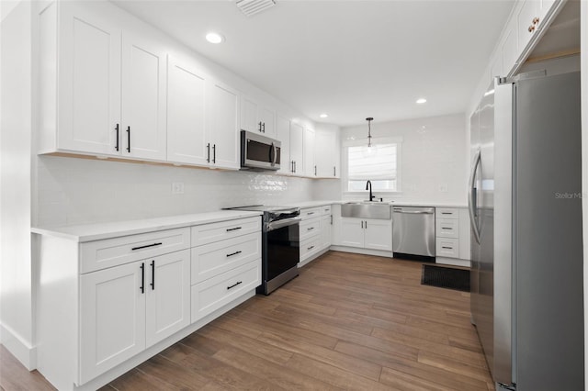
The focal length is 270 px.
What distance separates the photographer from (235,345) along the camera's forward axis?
6.50ft

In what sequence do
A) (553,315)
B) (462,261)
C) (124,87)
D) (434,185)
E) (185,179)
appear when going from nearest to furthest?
(553,315)
(124,87)
(185,179)
(462,261)
(434,185)

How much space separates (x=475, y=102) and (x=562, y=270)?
114 inches

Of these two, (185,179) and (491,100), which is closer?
(491,100)

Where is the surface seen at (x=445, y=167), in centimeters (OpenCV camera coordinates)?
(268, -50, 477)

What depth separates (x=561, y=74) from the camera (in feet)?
4.29

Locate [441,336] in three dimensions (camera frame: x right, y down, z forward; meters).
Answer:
(1.15, 1.10, 2.10)

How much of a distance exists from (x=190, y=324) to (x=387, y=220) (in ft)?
11.3

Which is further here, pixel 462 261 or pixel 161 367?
pixel 462 261

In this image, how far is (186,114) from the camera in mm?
2451

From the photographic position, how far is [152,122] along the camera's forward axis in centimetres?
214

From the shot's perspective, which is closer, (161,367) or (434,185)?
(161,367)

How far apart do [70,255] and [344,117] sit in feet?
14.4

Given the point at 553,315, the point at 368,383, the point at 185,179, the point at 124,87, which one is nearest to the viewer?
the point at 553,315

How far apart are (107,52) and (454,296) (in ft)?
12.4

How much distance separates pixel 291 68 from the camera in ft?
9.61

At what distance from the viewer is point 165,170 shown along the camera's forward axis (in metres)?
2.57

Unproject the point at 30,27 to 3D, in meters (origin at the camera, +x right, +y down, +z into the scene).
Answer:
(-1.67, -1.06, 1.70)

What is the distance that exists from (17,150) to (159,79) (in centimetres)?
107

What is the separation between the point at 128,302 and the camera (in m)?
1.63

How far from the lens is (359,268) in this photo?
391 centimetres

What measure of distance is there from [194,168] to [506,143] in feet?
8.60

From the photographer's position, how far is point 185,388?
5.11ft
